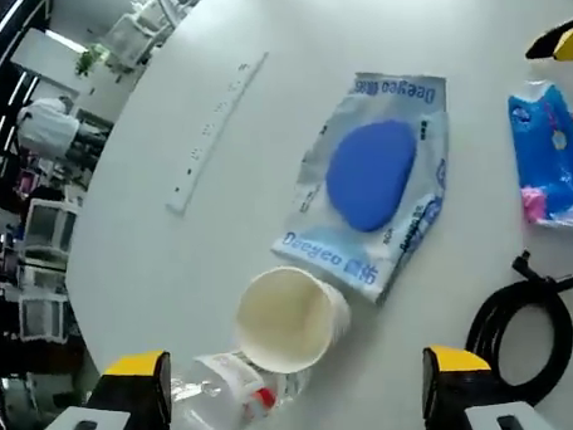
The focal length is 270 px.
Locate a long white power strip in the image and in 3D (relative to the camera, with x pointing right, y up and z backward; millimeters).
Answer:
(216, 132), at (-105, 126, -382)

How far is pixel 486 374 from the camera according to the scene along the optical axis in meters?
0.064

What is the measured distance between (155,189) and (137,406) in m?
0.435

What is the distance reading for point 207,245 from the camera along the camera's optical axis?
32.6cm

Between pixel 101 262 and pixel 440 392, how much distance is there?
26.12 inches

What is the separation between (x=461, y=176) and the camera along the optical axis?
196mm

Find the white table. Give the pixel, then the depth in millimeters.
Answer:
[238,19], 493 millimeters

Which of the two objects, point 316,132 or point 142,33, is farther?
point 142,33

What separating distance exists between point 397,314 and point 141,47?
130.03 inches

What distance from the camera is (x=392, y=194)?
0.215 metres

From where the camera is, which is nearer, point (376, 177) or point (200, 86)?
point (376, 177)

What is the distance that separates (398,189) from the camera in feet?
0.702

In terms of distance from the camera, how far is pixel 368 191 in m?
0.226

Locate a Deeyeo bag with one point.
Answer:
(370, 182)

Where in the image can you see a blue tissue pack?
(556,157)

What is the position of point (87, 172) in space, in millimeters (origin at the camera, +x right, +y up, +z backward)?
(-2024, 485, -2142)

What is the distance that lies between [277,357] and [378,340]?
0.300 ft

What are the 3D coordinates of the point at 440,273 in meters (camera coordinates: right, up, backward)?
(0.125, -0.045, -0.187)

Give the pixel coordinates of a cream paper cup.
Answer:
[292, 318]

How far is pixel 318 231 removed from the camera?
0.239m

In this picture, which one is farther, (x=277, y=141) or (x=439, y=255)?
(x=277, y=141)

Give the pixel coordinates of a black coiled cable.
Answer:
(520,333)

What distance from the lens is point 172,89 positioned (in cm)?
53.1
